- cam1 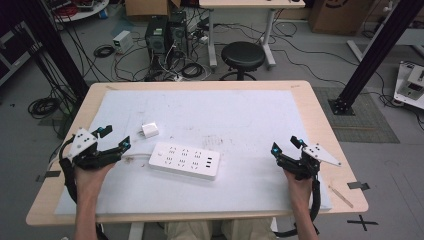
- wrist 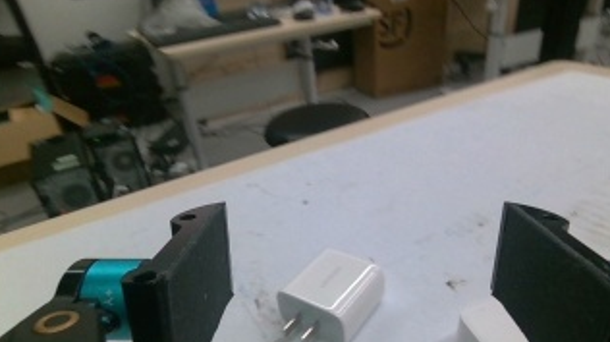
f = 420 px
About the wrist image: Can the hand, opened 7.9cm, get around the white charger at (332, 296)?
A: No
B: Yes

B: Yes

